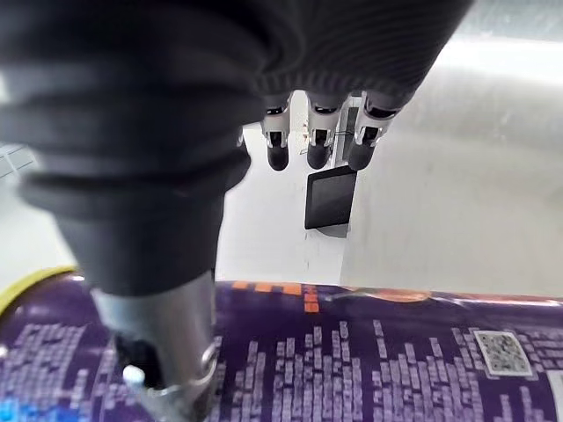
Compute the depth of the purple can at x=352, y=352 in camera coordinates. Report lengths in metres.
0.085 m
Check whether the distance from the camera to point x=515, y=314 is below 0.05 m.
No
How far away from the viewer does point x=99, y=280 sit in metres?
0.057 m
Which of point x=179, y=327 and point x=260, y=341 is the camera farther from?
Point x=260, y=341
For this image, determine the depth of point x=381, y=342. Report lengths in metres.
0.086 m
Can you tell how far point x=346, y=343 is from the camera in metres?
0.086 m
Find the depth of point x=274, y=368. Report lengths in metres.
0.082 m
